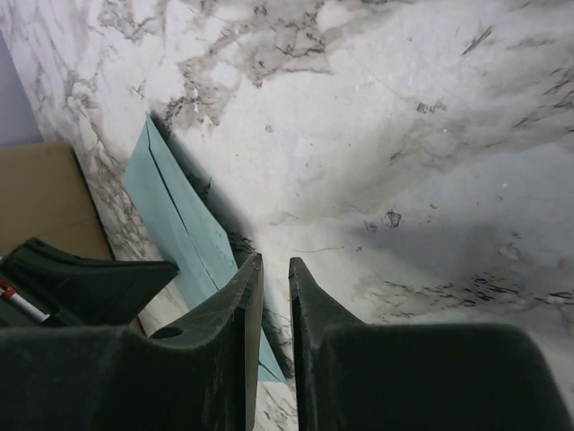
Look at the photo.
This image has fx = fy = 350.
<question>What is the distance between the surface at (x=33, y=115) and the surface at (x=497, y=180), measured point to point? Give it in centimetres. Round it. Use a full sentence.</question>
<answer>As the crow flies, the surface at (x=33, y=115) to the surface at (x=497, y=180) is 69 centimetres.</answer>
<question>If I'm looking through this camera, how far away is the surface at (x=38, y=162)? Give it in centimetres. Round it. Use a full sentence.</question>
<answer>From the viewpoint of this photo, the surface at (x=38, y=162) is 43 centimetres away.</answer>
<question>How far is the surface at (x=33, y=115) from where the picture was taken? Give it in centimetres. Round it. Use a full sentence.</question>
<answer>The surface at (x=33, y=115) is at a depth of 57 centimetres.</answer>
<question>Is the surface at (x=185, y=15) in front of the surface at (x=557, y=36), as seen from the camera?</question>
<answer>no</answer>
<question>Give me the depth of the surface at (x=294, y=63). Give it in centimetres. Round it. Use a full sentence.</question>
<answer>Looking through the camera, the surface at (x=294, y=63) is about 15 centimetres away.</answer>
<question>From the camera, how far is the surface at (x=497, y=180)? Give it in centimetres. Round it. Use a full sentence.</question>
<answer>In this image, the depth of the surface at (x=497, y=180) is roughly 11 centimetres.</answer>
<question>Tell me the distance between the surface at (x=185, y=15) and the surface at (x=294, y=63). Give it in centimetres. Round it. Use a full sentence.</question>
<answer>Going straight from the surface at (x=185, y=15) to the surface at (x=294, y=63) covers 9 centimetres.</answer>
<question>Estimate the distance from the camera to the surface at (x=415, y=240). Give it in centimetres. Round it. Use a full sentence.</question>
<answer>From the lens, the surface at (x=415, y=240) is about 13 centimetres away.</answer>
